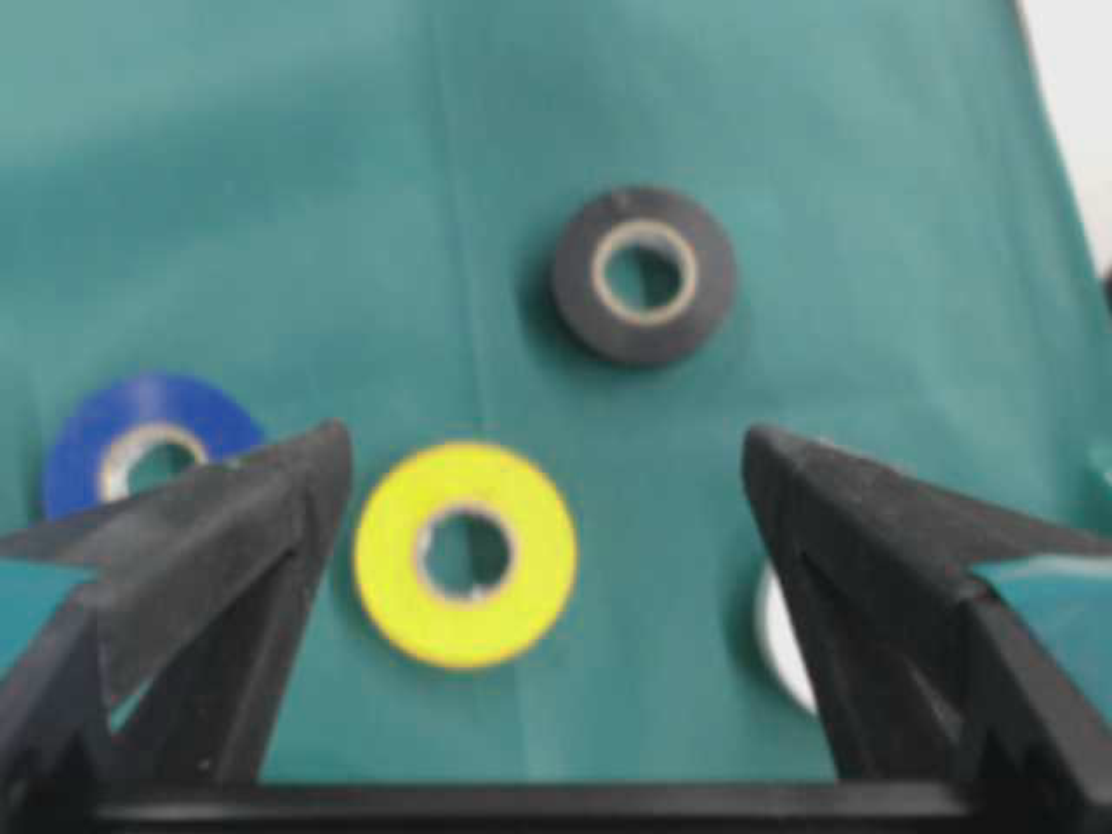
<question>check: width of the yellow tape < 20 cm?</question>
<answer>yes</answer>
